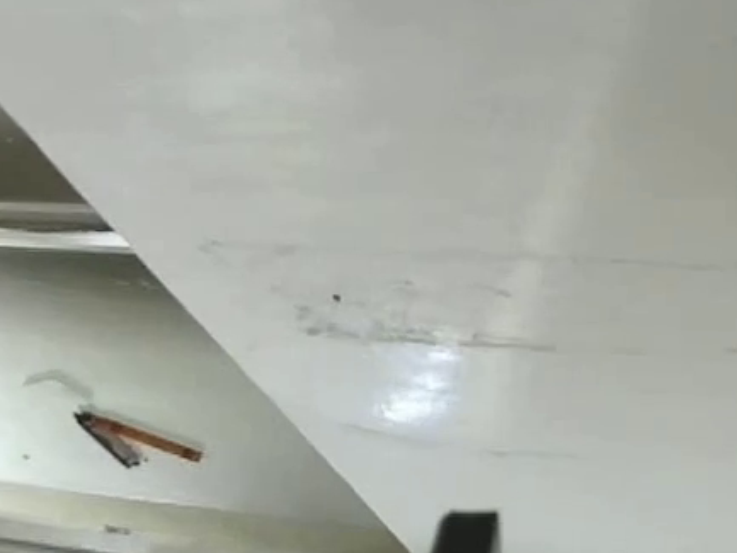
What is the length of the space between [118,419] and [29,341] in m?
0.11

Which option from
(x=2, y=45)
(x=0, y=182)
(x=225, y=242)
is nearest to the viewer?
(x=2, y=45)

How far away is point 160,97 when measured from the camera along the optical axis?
264 mm

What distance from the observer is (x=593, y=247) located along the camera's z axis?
25.1 centimetres

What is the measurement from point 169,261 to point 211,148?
0.06 meters

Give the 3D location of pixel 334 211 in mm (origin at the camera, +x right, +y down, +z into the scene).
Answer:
(-6, -14, 275)

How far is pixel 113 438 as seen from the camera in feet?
3.41

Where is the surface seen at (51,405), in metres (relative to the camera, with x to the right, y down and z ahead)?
(-0.239, 0.103, 1.027)

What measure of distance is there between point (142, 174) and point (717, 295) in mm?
130

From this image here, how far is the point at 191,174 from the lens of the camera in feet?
0.94

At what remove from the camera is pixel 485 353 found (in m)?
0.30

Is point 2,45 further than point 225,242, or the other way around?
point 225,242

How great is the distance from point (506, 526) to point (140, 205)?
0.16 metres

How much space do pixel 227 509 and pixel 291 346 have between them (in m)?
0.81

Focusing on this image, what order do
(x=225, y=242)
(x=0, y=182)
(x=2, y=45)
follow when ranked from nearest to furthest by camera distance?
(x=2, y=45) → (x=225, y=242) → (x=0, y=182)

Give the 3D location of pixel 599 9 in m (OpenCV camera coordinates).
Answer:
(0.036, -0.042, 0.196)

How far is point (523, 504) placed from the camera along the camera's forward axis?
37.7cm

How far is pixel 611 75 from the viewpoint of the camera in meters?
0.21

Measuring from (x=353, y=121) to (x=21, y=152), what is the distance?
0.51 metres

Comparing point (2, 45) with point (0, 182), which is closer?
point (2, 45)

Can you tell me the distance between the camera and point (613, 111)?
0.702 feet

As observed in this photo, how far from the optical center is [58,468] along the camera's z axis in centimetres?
116.4
